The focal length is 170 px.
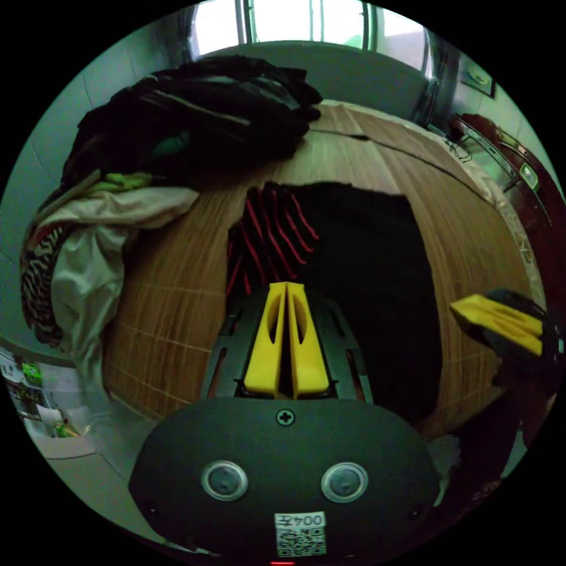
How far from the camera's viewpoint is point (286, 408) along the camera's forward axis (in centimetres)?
4.8

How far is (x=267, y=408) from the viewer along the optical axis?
0.155 feet

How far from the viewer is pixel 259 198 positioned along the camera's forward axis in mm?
203

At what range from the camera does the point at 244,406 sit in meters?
0.05

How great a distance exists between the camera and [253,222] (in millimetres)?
192

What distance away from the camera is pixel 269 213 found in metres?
0.20

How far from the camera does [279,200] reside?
202mm

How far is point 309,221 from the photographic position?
0.20m
